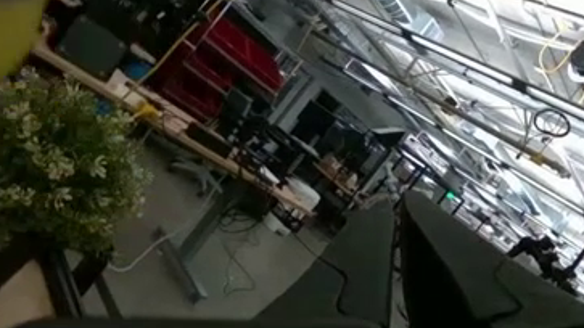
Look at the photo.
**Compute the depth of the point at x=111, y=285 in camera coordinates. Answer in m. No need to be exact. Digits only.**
2.5

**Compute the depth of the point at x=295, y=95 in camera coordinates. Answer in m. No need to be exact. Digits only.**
4.9

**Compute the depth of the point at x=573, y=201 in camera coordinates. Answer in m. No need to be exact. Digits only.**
4.5

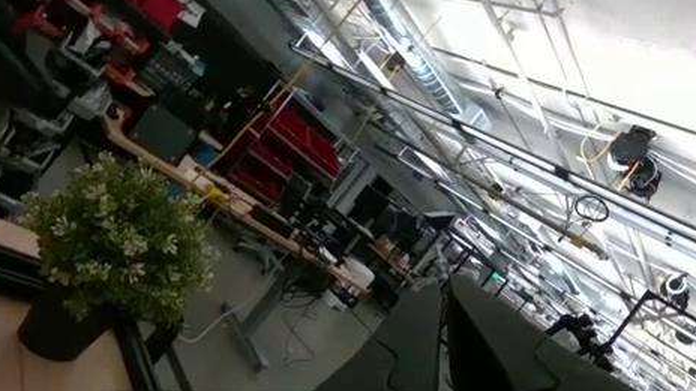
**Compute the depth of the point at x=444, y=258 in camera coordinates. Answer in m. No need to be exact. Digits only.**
4.8

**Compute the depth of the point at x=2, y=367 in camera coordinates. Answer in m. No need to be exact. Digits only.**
0.5

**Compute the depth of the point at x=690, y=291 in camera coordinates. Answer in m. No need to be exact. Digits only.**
4.0

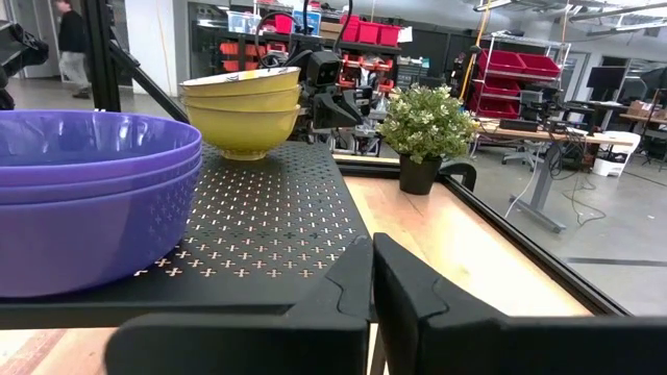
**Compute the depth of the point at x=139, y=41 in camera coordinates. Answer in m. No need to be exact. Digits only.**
4.7

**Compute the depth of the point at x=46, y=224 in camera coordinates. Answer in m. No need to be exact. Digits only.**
0.1

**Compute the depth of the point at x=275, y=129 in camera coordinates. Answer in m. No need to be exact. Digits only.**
0.3

